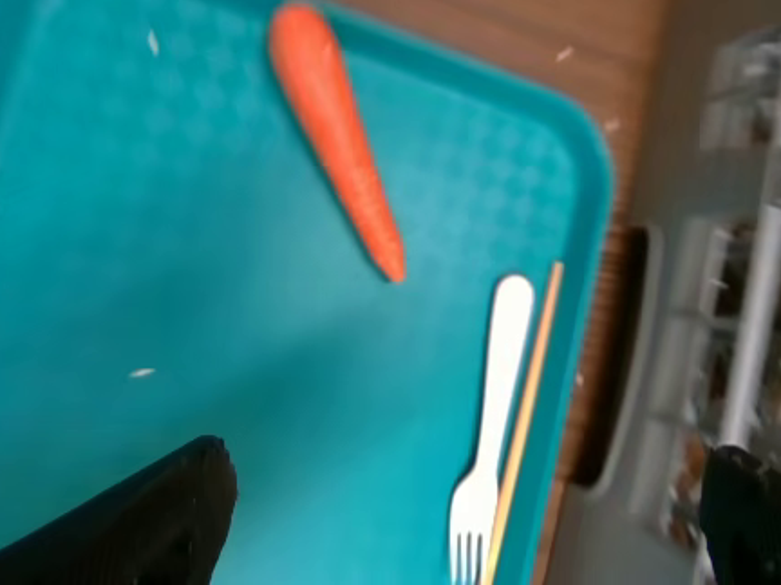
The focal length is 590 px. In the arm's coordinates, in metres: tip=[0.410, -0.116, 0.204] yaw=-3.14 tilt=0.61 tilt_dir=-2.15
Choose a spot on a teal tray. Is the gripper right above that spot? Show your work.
Teal tray: at (129, 242)
Going straight down, the gripper lands at: (316, 345)
Error right in the image ≈ -0.083 m
Error up in the image ≈ 0.047 m
Image right, in the arm's axes = (cos(yaw), sin(yaw)) = (cos(-3.14), sin(-3.14)) = (-1.000, -0.002)
Image up, in the arm's axes = (-sin(yaw), cos(yaw)) = (0.002, -1.000)
Move = error right × image right + error up × image up = -0.083 × (-1.000, -0.002) + 0.047 × (0.002, -1.000) = (0.083, -0.047) m
New position = tip + move = (0.410, -0.116) + (0.083, -0.047) = (0.493, -0.163) m
Length of the move = √(0.083² + (-0.047)²) = 0.095 m
Lined up (within 0.02 m)? 0.095 ≥ 0.02, so no
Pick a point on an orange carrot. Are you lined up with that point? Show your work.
Orange carrot: at (301, 42)
Going straight down, the gripper lands at: (316, 345)
Error right in the image ≈ -0.013 m
Error up in the image ≈ 0.136 m
Image right, in the arm's axes = (cos(yaw), sin(yaw)) = (cos(-3.14), sin(-3.14)) = (-1.000, -0.002)
Image up, in the arm's axes = (-sin(yaw), cos(yaw)) = (0.002, -1.000)
Move = error right × image right + error up × image up = -0.013 × (-1.000, -0.002) + 0.136 × (0.002, -1.000) = (0.013, -0.136) m
New position = tip + move = (0.410, -0.116) + (0.013, -0.136) = (0.423, -0.252) m
Length of the move = √(0.013² + (-0.136)²) = 0.137 m
Lined up (within 0.02 m)? 0.137 ≥ 0.02, so no
